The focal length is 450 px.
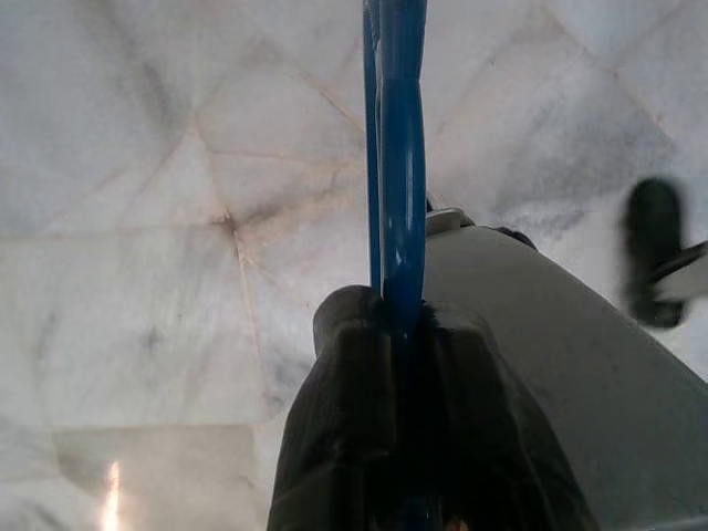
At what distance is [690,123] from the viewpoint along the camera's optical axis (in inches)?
22.85

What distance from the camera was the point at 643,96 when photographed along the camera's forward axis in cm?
57.0

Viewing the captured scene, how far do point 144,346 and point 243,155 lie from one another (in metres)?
0.35

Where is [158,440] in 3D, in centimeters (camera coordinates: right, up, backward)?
(-33.0, -29.4, -74.7)

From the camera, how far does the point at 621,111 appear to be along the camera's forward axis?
573 mm

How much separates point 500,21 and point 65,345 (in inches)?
31.62

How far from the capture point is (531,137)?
0.58m

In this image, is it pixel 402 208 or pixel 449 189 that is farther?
pixel 449 189

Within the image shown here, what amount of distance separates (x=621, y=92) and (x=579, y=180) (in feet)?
0.40

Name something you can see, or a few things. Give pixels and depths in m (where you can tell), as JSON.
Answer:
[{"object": "marble floor", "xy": [155, 221], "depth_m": 0.632}, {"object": "blue hanger", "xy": [398, 154]}]

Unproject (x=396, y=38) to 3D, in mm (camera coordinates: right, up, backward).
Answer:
(7, 39, -77)

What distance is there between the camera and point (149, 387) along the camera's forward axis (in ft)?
2.37

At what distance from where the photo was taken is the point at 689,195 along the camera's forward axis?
596 mm

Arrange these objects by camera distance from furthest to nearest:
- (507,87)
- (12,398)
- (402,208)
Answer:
(12,398)
(507,87)
(402,208)

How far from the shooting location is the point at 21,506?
2.766 feet

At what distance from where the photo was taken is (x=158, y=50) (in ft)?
1.92

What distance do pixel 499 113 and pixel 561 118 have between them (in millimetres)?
80
